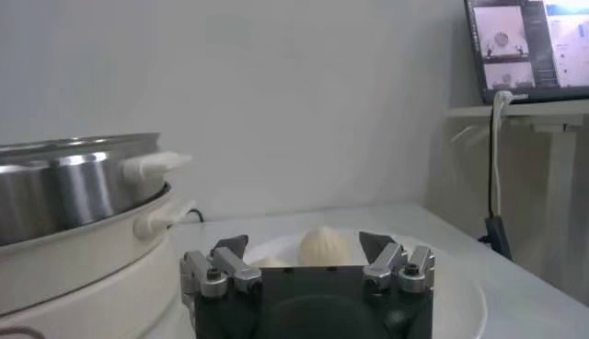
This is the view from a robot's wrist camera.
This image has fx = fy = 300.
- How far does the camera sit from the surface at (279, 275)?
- 6.2 inches
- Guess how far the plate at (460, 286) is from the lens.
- 14.1 inches
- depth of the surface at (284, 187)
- 28.3 inches
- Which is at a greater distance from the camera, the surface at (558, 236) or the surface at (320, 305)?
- the surface at (558, 236)
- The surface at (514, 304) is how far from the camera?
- 13.9 inches
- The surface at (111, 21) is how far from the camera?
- 23.8 inches
